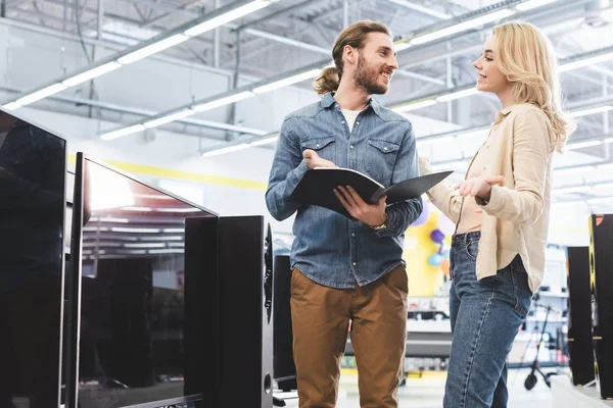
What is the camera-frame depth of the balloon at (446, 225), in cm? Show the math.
Edges: (438, 218), (454, 233)
Actual size across the view ≈ 29.6 cm
Size in the image = sqrt((454 - 438)^2 + (233 - 218)^2) = 22 px
Focal length ≈ 790 px
Distance = focal length * actual size / size in the image = 790 * 29.6 / 22 = 1062.9 cm
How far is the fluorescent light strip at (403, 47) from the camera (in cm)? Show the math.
Edges: (394, 46), (411, 45)
Actual size across the view ≈ 16.1 cm
Size in the image = sqrt((411 - 394)^2 + (46 - 45)^2) = 17 px
Distance = focal length * actual size / size in the image = 790 * 16.1 / 17 = 748.2 cm
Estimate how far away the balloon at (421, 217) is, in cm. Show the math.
Edges: (428, 204), (414, 226)
Actual size across the view ≈ 32.8 cm
Size in the image = sqrt((428 - 414)^2 + (226 - 204)^2) = 26 px
Distance = focal length * actual size / size in the image = 790 * 32.8 / 26 = 996.6 cm
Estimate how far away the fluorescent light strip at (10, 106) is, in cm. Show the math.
Edges: (2, 108), (18, 105)
Actual size across the view ≈ 20.9 cm
Size in the image = sqrt((18 - 2)^2 + (108 - 105)^2) = 16 px
Distance = focal length * actual size / size in the image = 790 * 20.9 / 16 = 1031.9 cm
